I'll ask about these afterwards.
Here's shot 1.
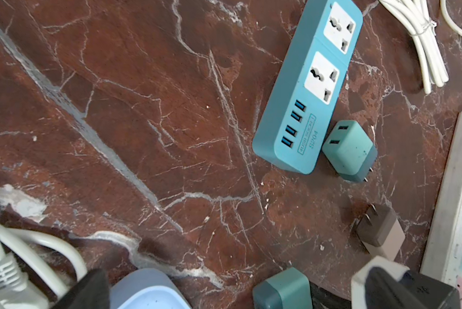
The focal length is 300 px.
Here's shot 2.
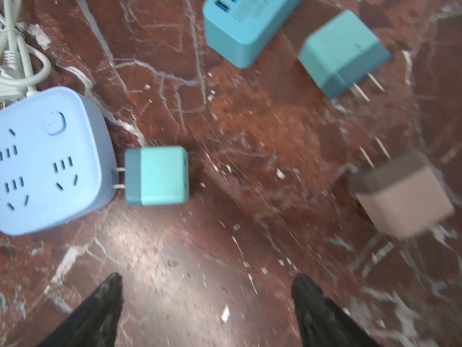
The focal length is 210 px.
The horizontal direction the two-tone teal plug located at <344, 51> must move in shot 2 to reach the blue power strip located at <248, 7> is left.
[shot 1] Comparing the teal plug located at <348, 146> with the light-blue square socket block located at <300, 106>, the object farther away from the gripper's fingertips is the teal plug.
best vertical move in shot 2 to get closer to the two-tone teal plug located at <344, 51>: up
